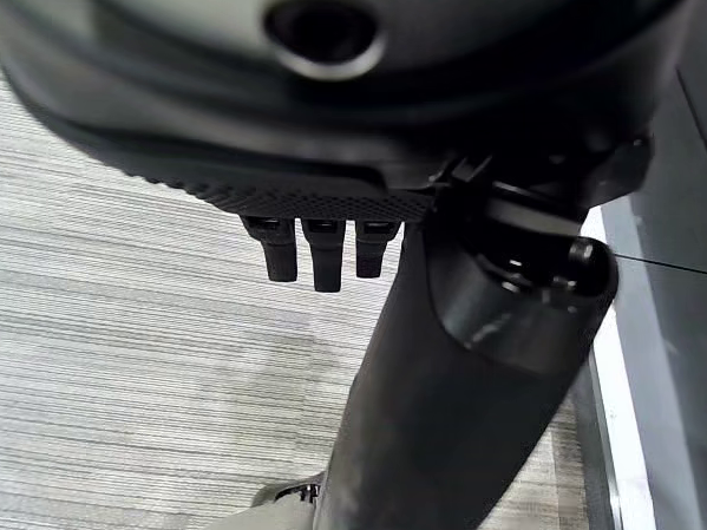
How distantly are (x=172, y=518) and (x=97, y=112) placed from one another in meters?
0.540

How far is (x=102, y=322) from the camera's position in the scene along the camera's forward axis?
1.693 feet

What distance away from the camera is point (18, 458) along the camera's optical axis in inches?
17.07

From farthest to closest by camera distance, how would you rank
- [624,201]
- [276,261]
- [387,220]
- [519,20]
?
[624,201], [276,261], [387,220], [519,20]

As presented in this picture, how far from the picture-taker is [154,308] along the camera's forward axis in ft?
1.755

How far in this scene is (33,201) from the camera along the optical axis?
1.888 ft

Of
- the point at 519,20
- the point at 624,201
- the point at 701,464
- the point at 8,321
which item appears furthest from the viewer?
the point at 624,201

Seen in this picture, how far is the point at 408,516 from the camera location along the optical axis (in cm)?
6.3

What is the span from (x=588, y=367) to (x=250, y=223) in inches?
24.53

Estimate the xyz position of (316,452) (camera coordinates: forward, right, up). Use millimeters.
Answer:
(489, -51, -263)

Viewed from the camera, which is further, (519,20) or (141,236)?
(141,236)

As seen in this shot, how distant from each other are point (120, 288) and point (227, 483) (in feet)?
1.039

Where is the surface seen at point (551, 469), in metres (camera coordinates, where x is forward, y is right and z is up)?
(0.530, 0.309, -0.319)

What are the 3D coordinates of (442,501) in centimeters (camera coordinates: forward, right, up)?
(6.1, 1.6, -4.2)

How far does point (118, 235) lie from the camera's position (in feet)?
1.884

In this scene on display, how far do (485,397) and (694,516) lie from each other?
22.74 inches

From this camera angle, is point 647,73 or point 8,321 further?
point 8,321

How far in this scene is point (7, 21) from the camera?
0.143ft

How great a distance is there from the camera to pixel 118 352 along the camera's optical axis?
50.2 centimetres

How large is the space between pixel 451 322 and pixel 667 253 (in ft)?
2.293

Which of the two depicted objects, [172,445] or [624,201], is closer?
[172,445]

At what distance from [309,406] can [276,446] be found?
0.067 metres

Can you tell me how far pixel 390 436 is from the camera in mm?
60
